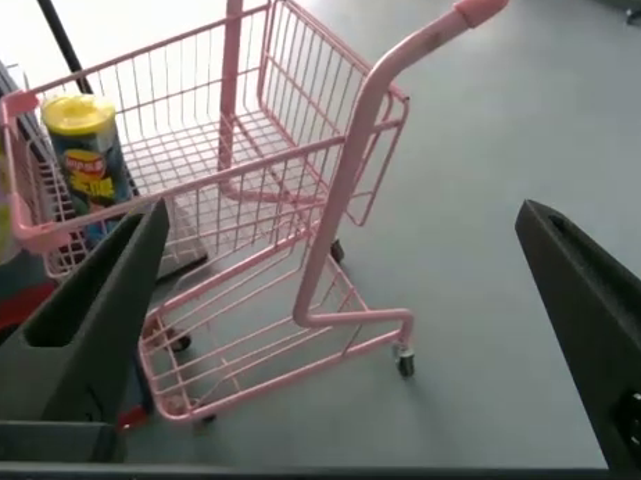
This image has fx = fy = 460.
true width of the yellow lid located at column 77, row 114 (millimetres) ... 70
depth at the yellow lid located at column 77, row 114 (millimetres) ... 455
